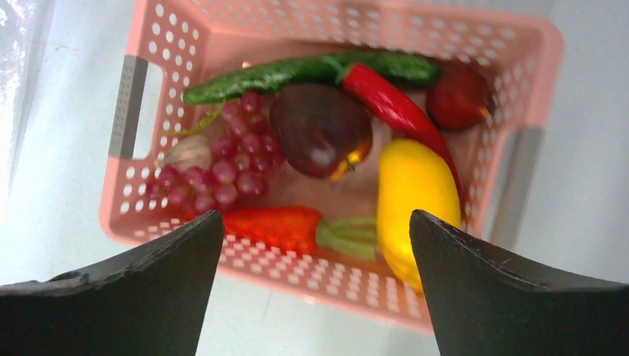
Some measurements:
Which is further off, the long green pod located at (297, 70) or the dark round fruit located at (318, 126)?
(A) the dark round fruit (B) the long green pod
(B) the long green pod
Depth-wise, the red chili located at (389, 103) or the surface at (107, 65): which comes first?
(A) the red chili located at (389, 103) (B) the surface at (107, 65)
(A) the red chili located at (389, 103)
Which object, the surface at (148, 211) or the small red fruit located at (458, 96), has more distance to the camera?
(A) the small red fruit located at (458, 96) (B) the surface at (148, 211)
(B) the surface at (148, 211)
Out of the surface at (285, 170) and the yellow fruit located at (412, 193), which is closer in?
(A) the surface at (285, 170) (B) the yellow fruit located at (412, 193)
(B) the yellow fruit located at (412, 193)
What's the range from the camera to the surface at (504, 179)?
(A) 0.233 meters (B) 0.137 meters
(A) 0.233 meters
Range to the surface at (108, 253)?
(A) 0.348 meters (B) 0.202 meters
(A) 0.348 meters
